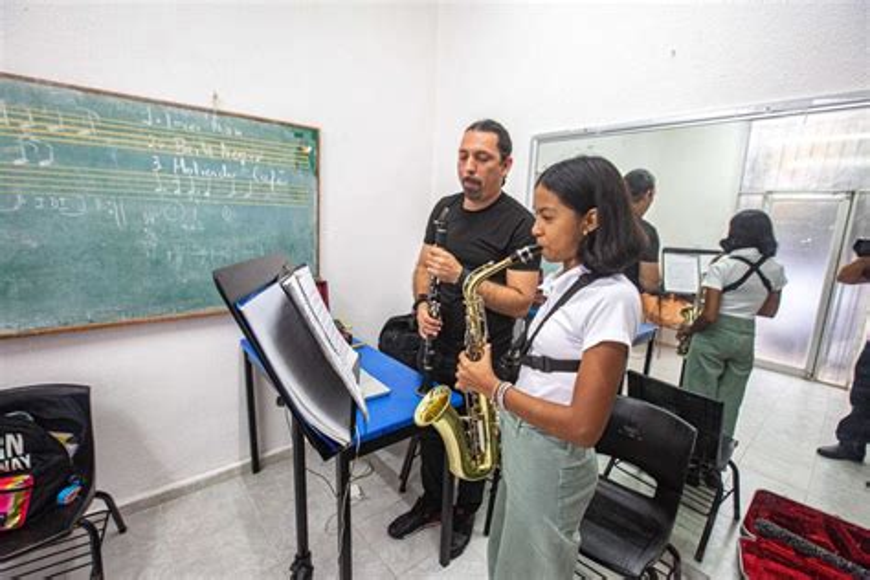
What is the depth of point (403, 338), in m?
2.520
